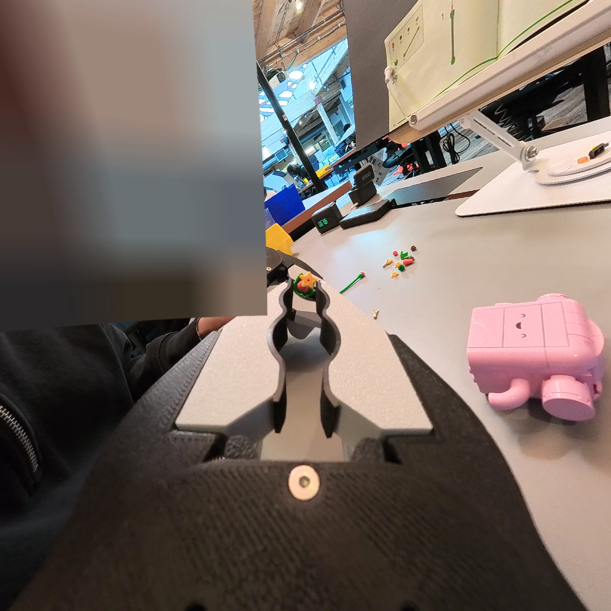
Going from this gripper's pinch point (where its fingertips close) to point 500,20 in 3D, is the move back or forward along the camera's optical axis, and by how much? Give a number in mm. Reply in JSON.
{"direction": "forward", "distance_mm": 61}

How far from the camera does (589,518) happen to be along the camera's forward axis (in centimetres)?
9.8

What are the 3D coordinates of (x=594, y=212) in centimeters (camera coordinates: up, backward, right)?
(8.1, -22.3, 25.2)

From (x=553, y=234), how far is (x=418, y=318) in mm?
139

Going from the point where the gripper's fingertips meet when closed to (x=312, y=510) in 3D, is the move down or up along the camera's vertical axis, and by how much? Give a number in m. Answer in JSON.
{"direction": "down", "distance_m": 0.051}

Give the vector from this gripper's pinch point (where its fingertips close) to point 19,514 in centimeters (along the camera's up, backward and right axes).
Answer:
(-15.1, -1.5, -18.8)

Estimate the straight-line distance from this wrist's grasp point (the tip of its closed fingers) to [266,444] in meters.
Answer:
0.153

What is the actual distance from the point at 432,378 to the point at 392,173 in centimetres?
422.4

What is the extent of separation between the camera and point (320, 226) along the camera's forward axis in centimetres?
75.2

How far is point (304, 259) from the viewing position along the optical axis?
2.092 ft

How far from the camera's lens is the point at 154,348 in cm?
36.0

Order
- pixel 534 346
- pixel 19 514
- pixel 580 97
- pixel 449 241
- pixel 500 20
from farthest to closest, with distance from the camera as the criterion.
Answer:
pixel 580 97
pixel 449 241
pixel 500 20
pixel 19 514
pixel 534 346

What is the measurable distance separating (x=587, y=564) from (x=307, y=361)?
0.219 meters

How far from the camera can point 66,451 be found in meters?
0.213

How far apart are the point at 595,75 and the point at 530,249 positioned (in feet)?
6.321

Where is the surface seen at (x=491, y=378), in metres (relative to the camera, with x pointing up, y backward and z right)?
(-0.039, -0.139, 0.101)

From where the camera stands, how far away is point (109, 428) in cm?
26.2

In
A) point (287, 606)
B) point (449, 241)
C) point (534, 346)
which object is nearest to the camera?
point (287, 606)

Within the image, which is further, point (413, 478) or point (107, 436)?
point (107, 436)

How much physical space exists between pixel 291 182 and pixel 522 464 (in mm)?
5119

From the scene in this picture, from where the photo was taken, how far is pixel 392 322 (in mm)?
257

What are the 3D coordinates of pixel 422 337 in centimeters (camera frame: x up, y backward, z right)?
(-2.7, -21.8, 9.9)

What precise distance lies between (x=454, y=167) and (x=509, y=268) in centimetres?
45.3

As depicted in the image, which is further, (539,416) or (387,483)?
(539,416)

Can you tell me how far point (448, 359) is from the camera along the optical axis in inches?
7.37

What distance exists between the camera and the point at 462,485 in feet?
0.175
